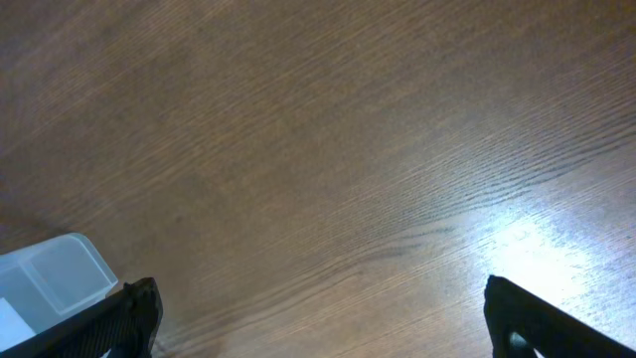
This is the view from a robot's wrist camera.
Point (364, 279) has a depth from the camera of 12.6 in.
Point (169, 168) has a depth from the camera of 12.2 in.
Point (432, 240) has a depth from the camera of 12.1 in.
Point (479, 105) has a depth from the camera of 11.1 in.
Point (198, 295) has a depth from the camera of 13.1 in.
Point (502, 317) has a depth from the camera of 3.3 in.
